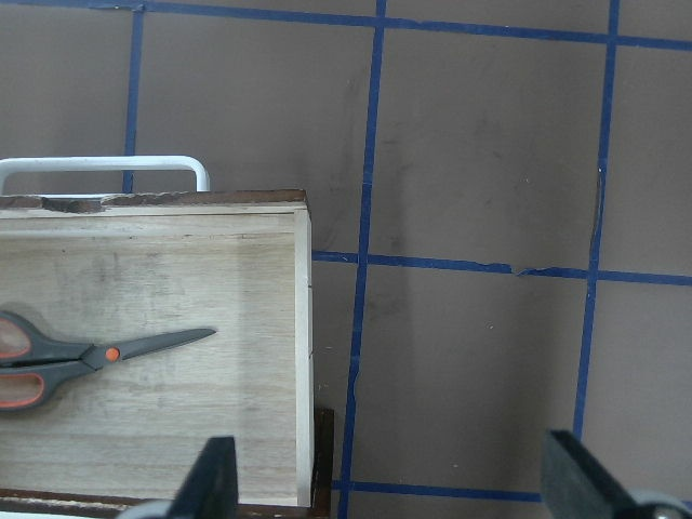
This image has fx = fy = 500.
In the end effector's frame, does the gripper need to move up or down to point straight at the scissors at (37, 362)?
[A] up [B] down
B

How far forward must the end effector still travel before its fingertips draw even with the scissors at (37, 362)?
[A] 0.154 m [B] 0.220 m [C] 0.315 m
B

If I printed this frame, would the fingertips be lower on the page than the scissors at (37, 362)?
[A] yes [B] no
A

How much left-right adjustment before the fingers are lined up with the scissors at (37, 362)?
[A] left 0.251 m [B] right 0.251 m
A

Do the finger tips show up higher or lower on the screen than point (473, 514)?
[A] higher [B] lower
A

